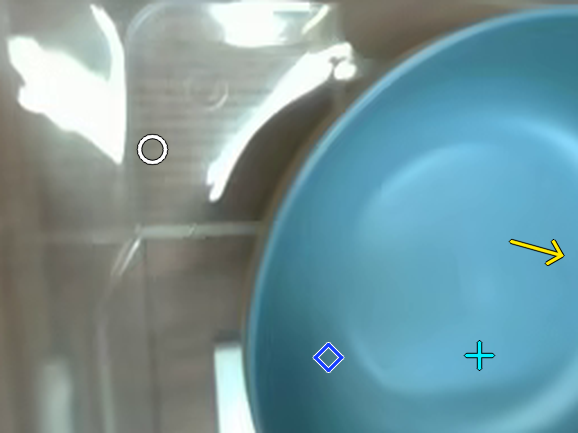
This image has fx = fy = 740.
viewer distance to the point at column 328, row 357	24.4 cm
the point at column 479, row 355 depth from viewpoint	26.0 cm
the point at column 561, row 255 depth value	25.9 cm
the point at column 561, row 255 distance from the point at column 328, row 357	9.4 cm
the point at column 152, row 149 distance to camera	25.7 cm
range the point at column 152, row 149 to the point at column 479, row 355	13.6 cm
